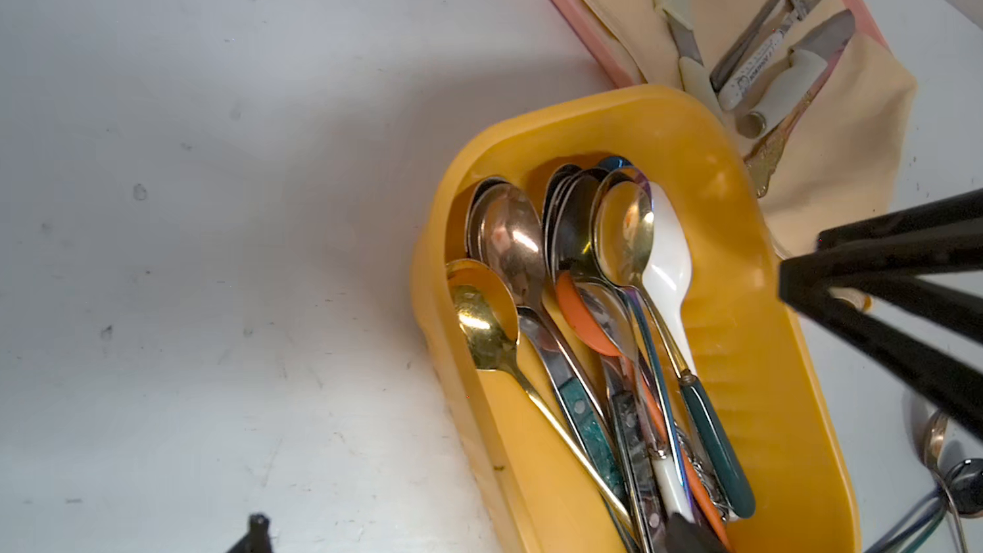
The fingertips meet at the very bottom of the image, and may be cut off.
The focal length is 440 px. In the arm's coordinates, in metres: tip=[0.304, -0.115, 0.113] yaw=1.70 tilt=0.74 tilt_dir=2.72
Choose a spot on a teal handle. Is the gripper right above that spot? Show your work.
Teal handle: at (735, 486)
Spot straight below the gripper: (367, 456)
Offset right in the picture ≈ 0.194 m
Offset up in the picture ≈ -0.027 m
Picture right, in the arm's axes = (cos(yaw), sin(yaw)) = (cos(1.70), sin(1.70)) = (-0.129, 0.992)
Picture up, in the arm's axes = (-sin(yaw), cos(yaw)) = (-0.992, -0.129)
Move = offset right × picture right + offset up × picture up = 0.194 × (-0.129, 0.992) + (-0.027) × (-0.992, -0.129) = (0.002, 0.196) m
New position = tip + move = (0.304, -0.115) + (0.002, 0.196) = (0.306, 0.081) m
Length of the move = √(0.002² + 0.196²) = 0.196 m
Lined up (within 0.02 m)? 0.196 ≥ 0.02, so no
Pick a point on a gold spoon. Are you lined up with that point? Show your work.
Gold spoon: at (477, 289)
Spot straight below the gripper: (367, 456)
Offset right in the picture ≈ 0.034 m
Offset up in the picture ≈ 0.063 m
Picture right, in the arm's axes = (cos(yaw), sin(yaw)) = (cos(1.70), sin(1.70)) = (-0.129, 0.992)
Picture up, in the arm's axes = (-sin(yaw), cos(yaw)) = (-0.992, -0.129)
Move = offset right × picture right + offset up × picture up = 0.034 × (-0.129, 0.992) + 0.063 × (-0.992, -0.129) = (-0.067, 0.026) m
New position = tip + move = (0.304, -0.115) + (-0.067, 0.026) = (0.237, -0.089) m
Length of the move = √((-0.067)² + 0.026²) = 0.072 m
Lined up (within 0.02 m)? 0.072 ≥ 0.02, so no
